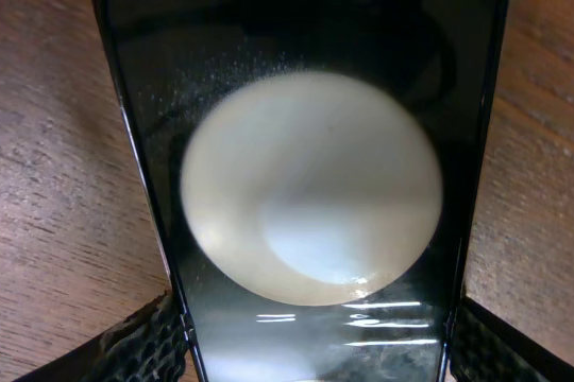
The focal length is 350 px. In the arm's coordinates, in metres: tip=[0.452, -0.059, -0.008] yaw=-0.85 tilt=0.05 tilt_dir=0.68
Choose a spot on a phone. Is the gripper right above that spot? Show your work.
Phone: pixel (190, 48)
Spot straight below the gripper: (321, 313)
Gap right in the picture ~ -0.026 m
Gap up in the picture ~ 0.068 m
Picture right, in the arm's axes = (cos(yaw), sin(yaw)) = (cos(-0.85), sin(-0.85)) = (0.660, -0.751)
Picture up, in the arm's axes = (-sin(yaw), cos(yaw)) = (0.751, 0.660)
Move = gap right * picture right + gap up * picture up = -0.026 * (0.660, -0.751) + 0.068 * (0.751, 0.660) = (0.034, 0.064) m
Goal = tip + move = (0.452, -0.059) + (0.034, 0.064) = (0.486, 0.005) m
Distance to move = sqrt(0.034**2 + 0.064**2) = 0.072 m
Lined up (within 0.02 m)? 0.072 >= 0.02, so no
